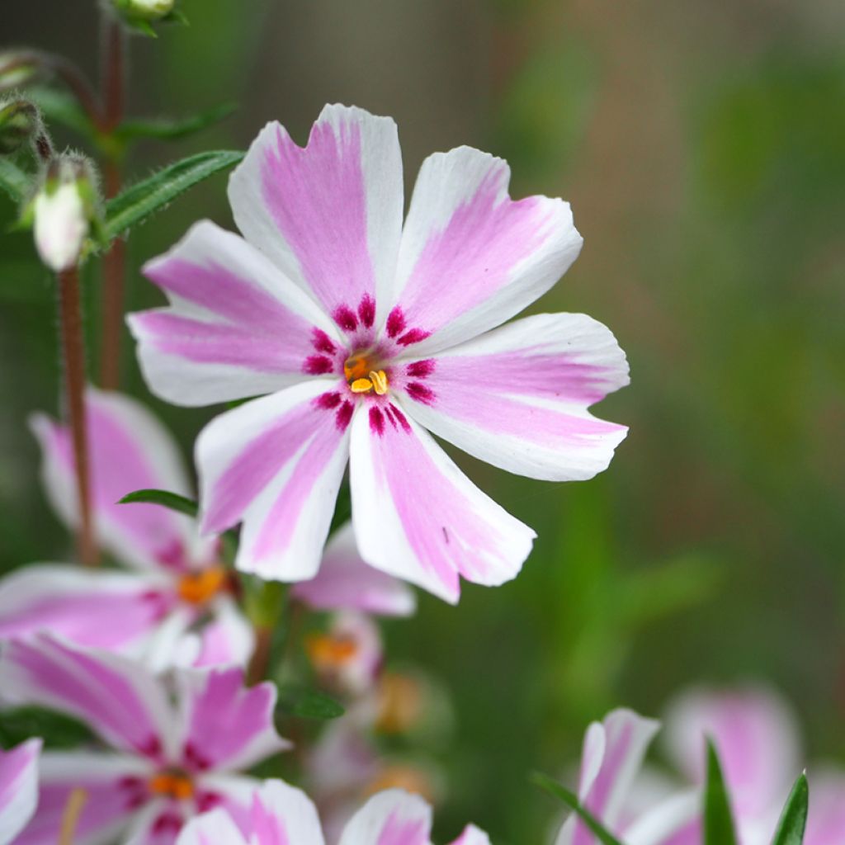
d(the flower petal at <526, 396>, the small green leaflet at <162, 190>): 0.017 m.
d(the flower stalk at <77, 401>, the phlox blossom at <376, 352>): 0.015 m.
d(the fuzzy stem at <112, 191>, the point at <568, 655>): 0.042 m.
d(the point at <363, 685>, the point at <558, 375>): 0.025 m.
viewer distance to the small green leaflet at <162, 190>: 0.074 m.
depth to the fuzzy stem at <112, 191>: 0.089 m.
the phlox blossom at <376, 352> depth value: 0.074 m.
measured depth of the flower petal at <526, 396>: 0.073 m.
